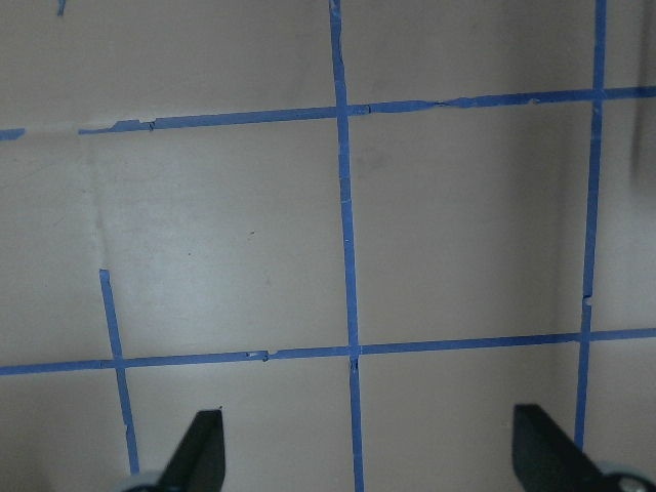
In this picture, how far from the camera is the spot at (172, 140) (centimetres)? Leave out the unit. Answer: 45.0
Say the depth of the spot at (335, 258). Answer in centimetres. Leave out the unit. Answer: 47.3
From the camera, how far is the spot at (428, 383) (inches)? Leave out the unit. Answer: 19.7
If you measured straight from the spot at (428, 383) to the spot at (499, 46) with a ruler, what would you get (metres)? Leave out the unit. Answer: 0.339
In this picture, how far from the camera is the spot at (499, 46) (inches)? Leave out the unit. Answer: 17.0
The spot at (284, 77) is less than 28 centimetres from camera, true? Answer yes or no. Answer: no
